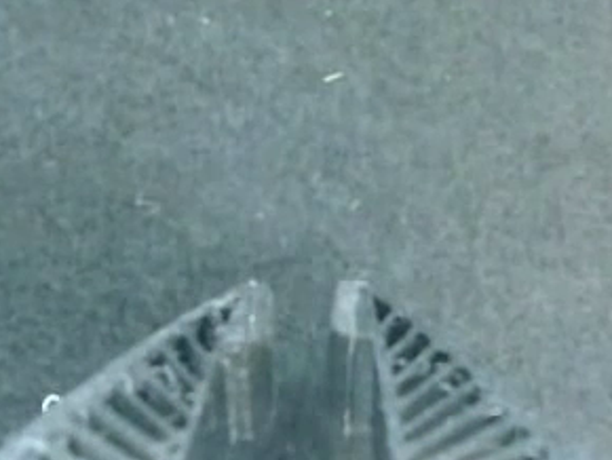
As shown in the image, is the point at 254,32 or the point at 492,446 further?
the point at 254,32

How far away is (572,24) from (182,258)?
0.076 m

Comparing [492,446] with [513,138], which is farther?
[513,138]

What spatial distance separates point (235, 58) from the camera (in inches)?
5.88

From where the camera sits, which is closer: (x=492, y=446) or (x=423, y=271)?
(x=492, y=446)

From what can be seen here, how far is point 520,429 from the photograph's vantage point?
0.337ft

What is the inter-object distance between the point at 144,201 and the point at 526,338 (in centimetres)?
6.3

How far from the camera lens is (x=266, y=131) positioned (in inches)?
5.85

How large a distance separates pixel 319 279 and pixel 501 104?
4.1 cm

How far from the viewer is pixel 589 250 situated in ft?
0.489

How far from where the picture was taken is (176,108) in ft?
0.487

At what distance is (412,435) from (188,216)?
5.8 centimetres

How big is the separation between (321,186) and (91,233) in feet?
0.118

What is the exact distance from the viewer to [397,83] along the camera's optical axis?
0.492 ft

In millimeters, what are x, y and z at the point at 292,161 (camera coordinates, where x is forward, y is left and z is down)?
(148, 2, -11)

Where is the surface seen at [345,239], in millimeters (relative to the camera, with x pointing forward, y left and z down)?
(148, -6, 1)

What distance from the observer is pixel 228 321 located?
126 millimetres

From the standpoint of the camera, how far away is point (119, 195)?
14.7 cm

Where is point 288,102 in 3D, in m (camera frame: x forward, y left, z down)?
(0.149, 0.003, -0.020)

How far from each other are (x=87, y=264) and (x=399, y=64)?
5.8 centimetres

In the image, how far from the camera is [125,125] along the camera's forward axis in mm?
148
